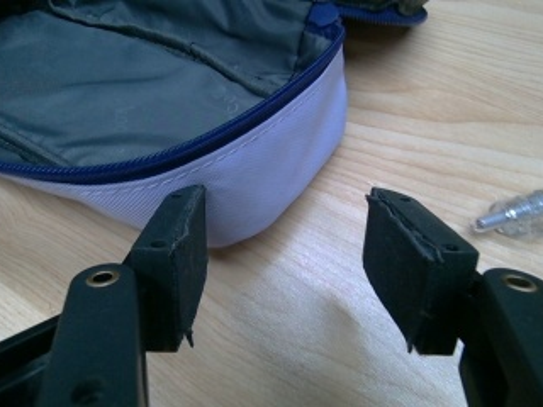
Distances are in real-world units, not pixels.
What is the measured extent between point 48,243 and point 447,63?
0.203 m

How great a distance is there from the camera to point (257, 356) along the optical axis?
0.109 meters

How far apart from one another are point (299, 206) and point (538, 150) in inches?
4.18

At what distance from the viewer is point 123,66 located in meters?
0.181

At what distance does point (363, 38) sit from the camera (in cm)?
20.7

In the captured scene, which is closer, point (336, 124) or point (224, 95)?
point (336, 124)

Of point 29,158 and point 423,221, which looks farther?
point 29,158

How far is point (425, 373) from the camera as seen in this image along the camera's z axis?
0.108 metres

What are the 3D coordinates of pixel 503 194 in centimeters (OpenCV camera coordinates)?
(8.9, -0.4, 14.5)

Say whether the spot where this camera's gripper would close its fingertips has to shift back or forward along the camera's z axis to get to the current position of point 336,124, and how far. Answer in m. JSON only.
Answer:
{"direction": "forward", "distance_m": 0.034}

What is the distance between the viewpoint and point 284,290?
12.2 cm

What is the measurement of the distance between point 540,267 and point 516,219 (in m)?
0.017

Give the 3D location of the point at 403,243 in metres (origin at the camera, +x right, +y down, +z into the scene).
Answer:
(0.028, 0.009, 0.081)

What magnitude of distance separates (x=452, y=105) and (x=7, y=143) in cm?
20.1

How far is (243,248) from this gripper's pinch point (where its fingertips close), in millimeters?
24

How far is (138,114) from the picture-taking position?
162 mm

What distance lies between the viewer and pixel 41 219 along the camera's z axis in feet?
0.445

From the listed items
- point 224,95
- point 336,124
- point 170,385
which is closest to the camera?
point 170,385

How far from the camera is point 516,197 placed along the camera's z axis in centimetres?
13.4

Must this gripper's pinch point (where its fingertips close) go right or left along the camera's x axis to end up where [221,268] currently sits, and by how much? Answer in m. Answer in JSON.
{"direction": "left", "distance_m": 0.021}

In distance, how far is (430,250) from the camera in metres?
0.073

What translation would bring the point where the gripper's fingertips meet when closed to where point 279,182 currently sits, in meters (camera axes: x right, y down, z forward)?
(-0.002, -0.013, 0.007)

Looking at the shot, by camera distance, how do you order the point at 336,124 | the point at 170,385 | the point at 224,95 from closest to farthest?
1. the point at 170,385
2. the point at 336,124
3. the point at 224,95

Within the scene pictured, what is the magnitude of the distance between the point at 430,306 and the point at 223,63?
14.8 centimetres

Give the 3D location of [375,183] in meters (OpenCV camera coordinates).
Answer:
(0.041, -0.008, 0.148)

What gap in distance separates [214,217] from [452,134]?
119 millimetres

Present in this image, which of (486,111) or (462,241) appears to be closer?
(462,241)
